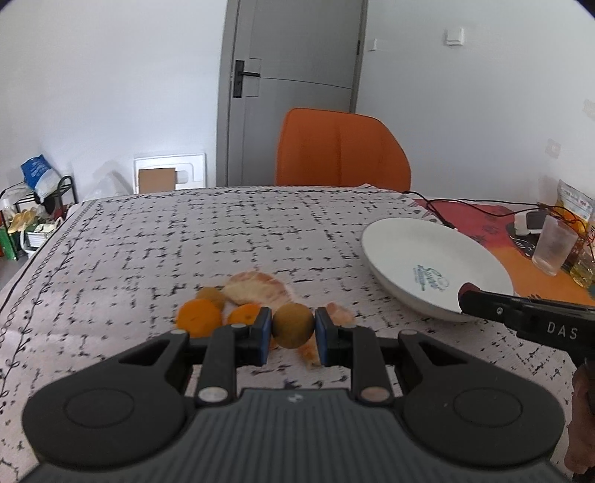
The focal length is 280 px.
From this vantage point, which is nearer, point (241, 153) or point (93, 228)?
point (93, 228)

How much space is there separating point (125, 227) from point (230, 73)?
4.590 feet

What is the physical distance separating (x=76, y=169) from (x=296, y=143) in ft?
5.125

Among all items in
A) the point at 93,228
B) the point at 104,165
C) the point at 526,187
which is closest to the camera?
the point at 93,228

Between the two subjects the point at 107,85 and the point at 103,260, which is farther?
the point at 107,85

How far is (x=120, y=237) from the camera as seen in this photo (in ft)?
1.083

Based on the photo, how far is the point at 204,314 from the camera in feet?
0.668

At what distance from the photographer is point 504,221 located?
58.1 cm

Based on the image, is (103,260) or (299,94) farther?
(299,94)

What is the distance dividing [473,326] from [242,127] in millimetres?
1614

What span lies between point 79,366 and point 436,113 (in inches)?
53.26

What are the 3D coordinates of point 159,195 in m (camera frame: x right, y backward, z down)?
(-0.252, -0.464, -0.098)

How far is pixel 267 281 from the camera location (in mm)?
263

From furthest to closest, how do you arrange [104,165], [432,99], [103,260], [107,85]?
1. [104,165]
2. [107,85]
3. [432,99]
4. [103,260]

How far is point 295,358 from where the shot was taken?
21.2 cm

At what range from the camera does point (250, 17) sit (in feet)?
3.862

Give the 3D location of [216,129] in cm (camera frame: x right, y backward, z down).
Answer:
(-46.9, -149.9, -70.9)

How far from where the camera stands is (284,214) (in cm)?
43.3

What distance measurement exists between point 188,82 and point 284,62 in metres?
0.581

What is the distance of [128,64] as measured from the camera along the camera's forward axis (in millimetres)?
1119

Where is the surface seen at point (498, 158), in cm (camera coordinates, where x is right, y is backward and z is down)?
(71.4, -74.5, -32.0)

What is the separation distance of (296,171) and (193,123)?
1.088 meters

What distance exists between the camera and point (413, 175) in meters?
1.231
